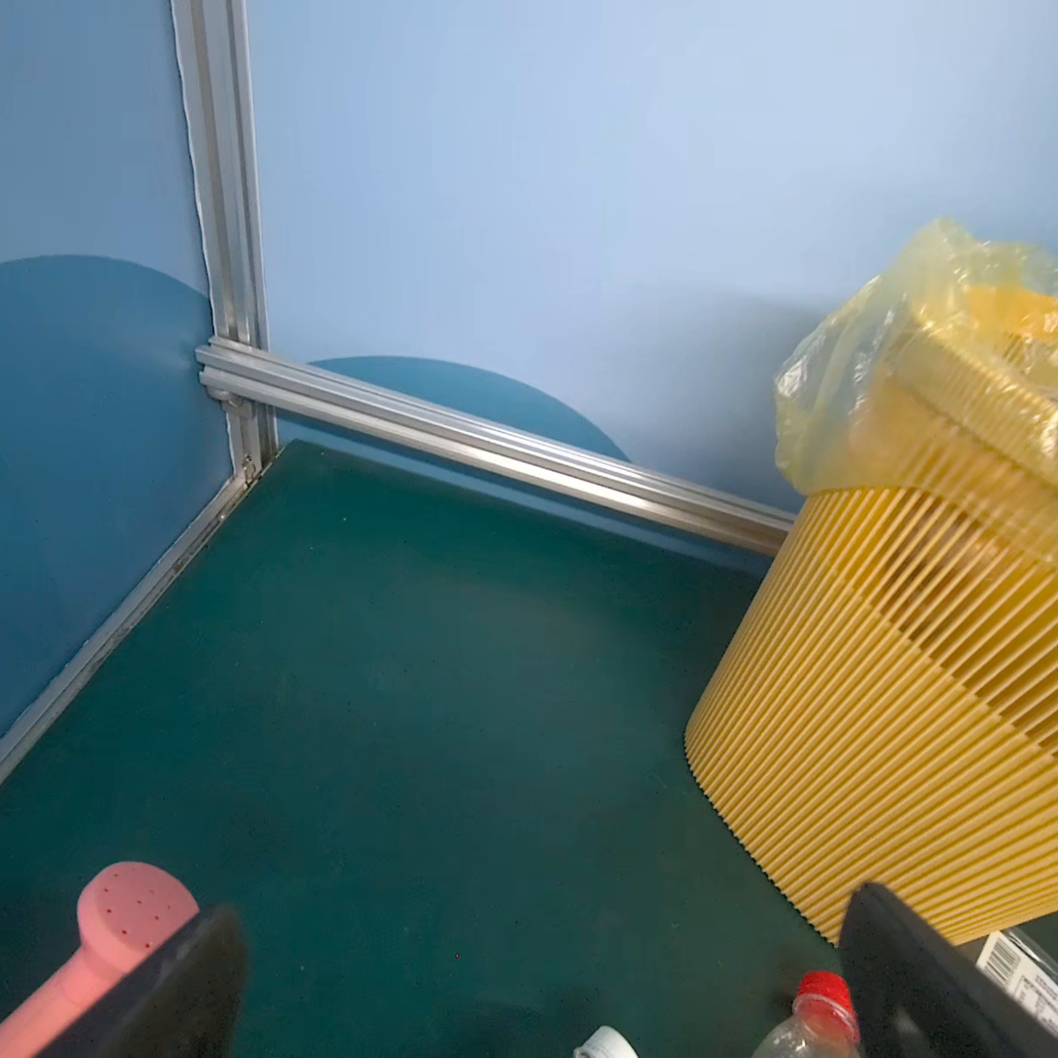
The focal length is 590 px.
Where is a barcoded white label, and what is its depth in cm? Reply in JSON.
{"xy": [1006, 964], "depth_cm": 34.2}
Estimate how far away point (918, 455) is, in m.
0.244
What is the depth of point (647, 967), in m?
0.336
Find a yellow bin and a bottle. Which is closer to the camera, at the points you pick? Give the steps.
Yellow bin: pixel (1053, 677), depth ≈ 23.1 cm
Bottle: pixel (823, 994), depth ≈ 31.9 cm
Compare the depths: 23.1 < 31.9
Closer: yellow bin
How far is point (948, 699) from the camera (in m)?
0.263
